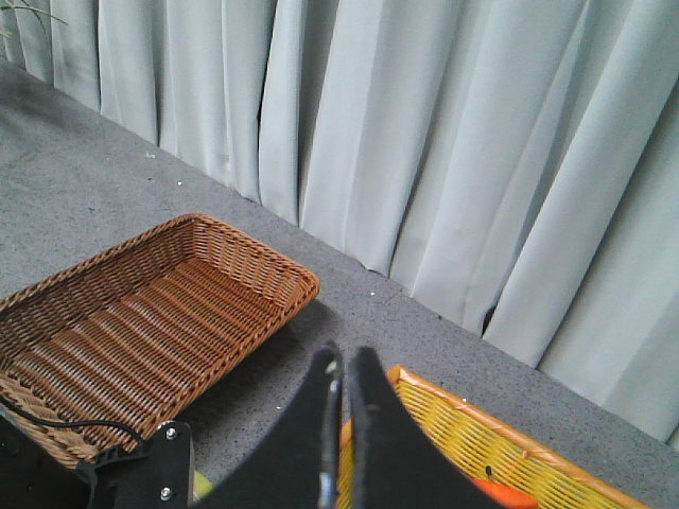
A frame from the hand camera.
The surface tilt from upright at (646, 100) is 3°.
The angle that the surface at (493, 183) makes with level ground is 87°.
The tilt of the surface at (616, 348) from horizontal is 87°.
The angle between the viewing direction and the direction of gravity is 53°.
